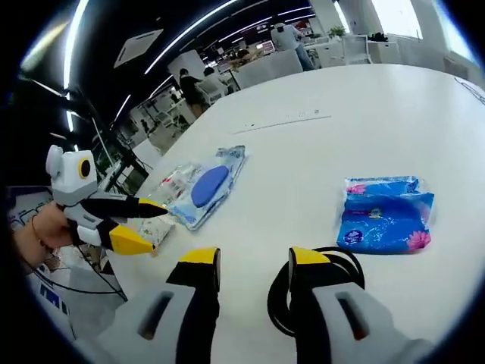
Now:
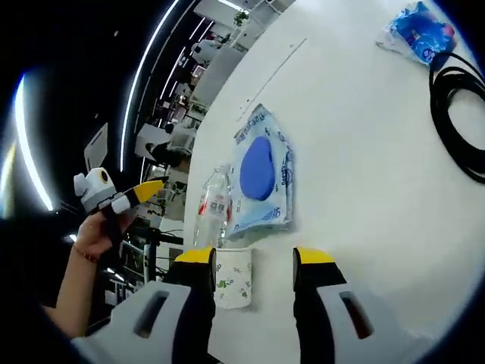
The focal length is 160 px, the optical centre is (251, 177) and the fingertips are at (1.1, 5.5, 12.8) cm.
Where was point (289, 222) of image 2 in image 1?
[194, 230]
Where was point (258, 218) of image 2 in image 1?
[184, 214]
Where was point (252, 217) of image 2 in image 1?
[184, 210]
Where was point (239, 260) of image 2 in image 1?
[161, 226]
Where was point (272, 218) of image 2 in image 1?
[188, 221]
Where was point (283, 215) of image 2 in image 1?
[193, 224]
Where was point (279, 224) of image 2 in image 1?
[188, 227]
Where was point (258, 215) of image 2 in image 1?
[186, 212]
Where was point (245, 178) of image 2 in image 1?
[197, 185]
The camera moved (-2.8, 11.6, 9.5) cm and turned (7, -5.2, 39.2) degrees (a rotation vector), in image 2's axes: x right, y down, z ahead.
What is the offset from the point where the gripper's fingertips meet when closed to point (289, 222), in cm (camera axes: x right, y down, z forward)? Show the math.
In image 1: (194, 230)
Lens distortion: too large to triangulate
Depth by eye ≈ 17.3 cm
Right of the camera ≈ 4.4 cm
Down from the camera ≈ 5.2 cm
Offset = (right, down, depth) − fingertips = (4.4, 5.2, 17.3) − (1.1, 5.5, 12.8) = (3.3, -0.3, 4.5) cm
Would closing now pinch that exact spot? no
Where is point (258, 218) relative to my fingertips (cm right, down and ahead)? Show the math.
In image 1: (184, 214)
Lens distortion: too large to triangulate
Depth by eye ≈ 20.0 cm
Right of the camera ≈ 0.9 cm
Down from the camera ≈ 5.3 cm
Offset = (right, down, depth) − fingertips = (0.9, 5.3, 20.0) − (1.1, 5.5, 12.8) = (-0.2, -0.2, 7.2) cm
Would closing now pinch that exact spot? no
